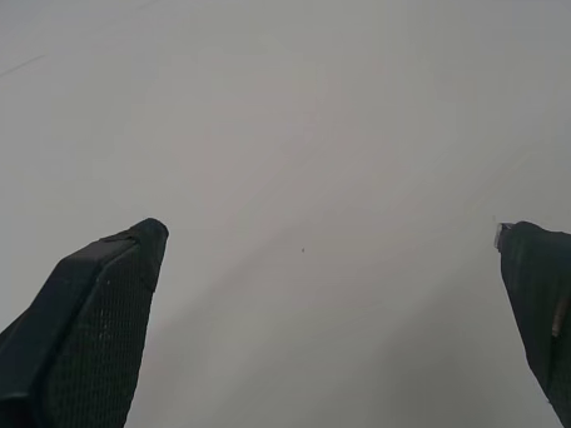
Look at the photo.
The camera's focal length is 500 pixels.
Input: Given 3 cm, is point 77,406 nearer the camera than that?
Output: No.
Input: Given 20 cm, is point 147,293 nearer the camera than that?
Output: Yes.
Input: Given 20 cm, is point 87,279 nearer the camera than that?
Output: Yes.
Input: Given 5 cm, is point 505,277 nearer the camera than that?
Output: No.
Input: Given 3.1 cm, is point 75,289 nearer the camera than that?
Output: No.
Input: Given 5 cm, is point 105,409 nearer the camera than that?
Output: No.
